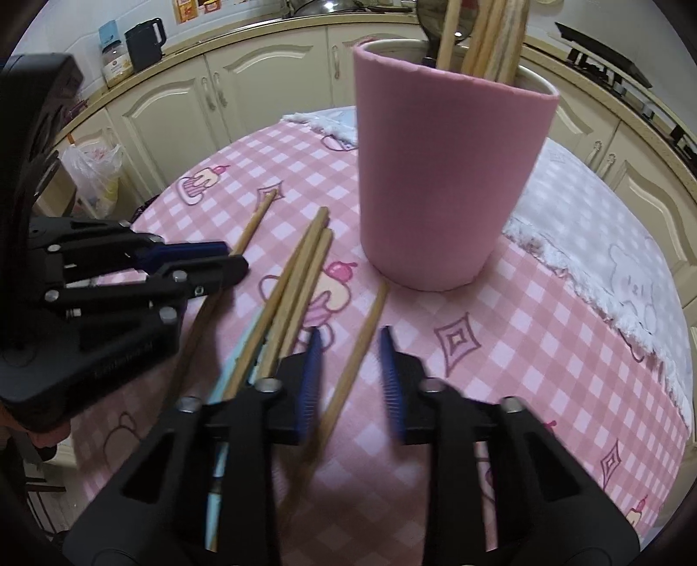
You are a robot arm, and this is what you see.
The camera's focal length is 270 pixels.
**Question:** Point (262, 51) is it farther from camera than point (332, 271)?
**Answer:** yes

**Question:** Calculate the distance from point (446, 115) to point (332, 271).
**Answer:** 4.1 inches

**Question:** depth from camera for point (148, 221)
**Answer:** Estimated at 7.3 inches.

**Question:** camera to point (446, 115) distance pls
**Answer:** Roughly 2.5 inches.

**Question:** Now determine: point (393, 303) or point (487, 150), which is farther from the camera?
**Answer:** Point (393, 303), I'd say.

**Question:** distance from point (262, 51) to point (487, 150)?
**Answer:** Just about 38.6 inches.

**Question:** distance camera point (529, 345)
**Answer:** Approximately 4.7 inches.

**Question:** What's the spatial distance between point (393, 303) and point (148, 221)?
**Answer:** roughly 8.4 inches

